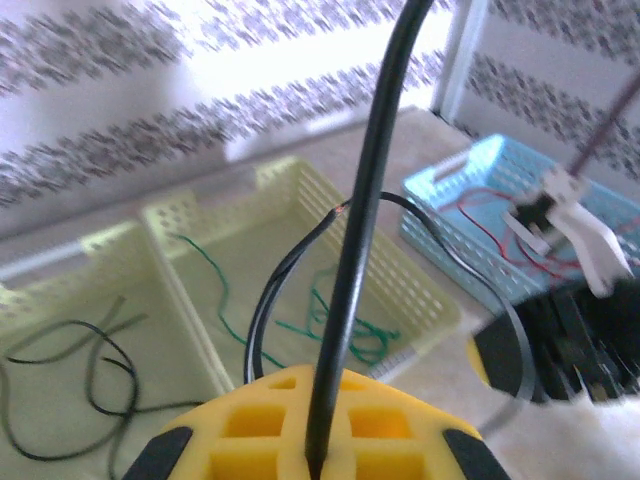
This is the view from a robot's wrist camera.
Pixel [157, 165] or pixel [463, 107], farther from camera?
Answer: pixel [463, 107]
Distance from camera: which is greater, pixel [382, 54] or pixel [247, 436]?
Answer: pixel [382, 54]
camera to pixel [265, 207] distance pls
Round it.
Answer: 21 in
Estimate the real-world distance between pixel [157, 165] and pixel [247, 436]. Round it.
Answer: 22 in
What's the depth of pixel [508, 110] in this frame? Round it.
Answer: 28 in
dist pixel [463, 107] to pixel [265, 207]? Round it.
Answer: 20 in
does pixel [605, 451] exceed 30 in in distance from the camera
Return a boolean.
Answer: false
